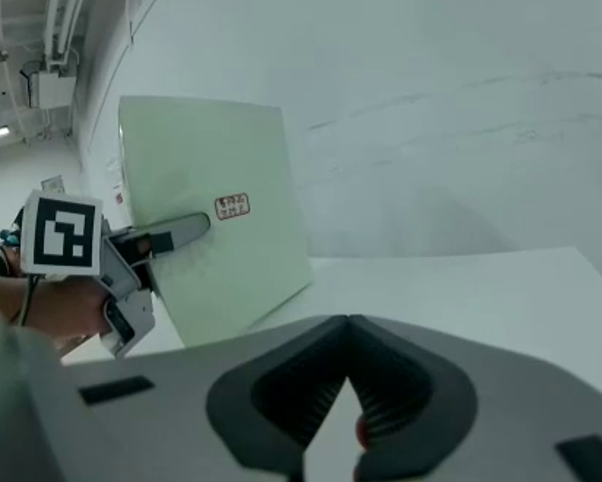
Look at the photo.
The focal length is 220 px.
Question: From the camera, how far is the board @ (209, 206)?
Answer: Maybe 29 cm.

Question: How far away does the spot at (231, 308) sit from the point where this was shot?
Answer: Close to 32 cm.

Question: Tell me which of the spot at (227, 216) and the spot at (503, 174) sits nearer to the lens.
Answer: It's the spot at (227, 216).

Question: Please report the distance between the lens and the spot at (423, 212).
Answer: 51 cm or so.

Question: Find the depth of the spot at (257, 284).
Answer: 35 cm or so.

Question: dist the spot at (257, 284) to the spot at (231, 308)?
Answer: 5 cm or so.

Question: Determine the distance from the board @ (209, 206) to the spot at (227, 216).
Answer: Approximately 3 cm.

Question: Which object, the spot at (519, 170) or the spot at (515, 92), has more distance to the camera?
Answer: The spot at (519, 170), it's more distant.

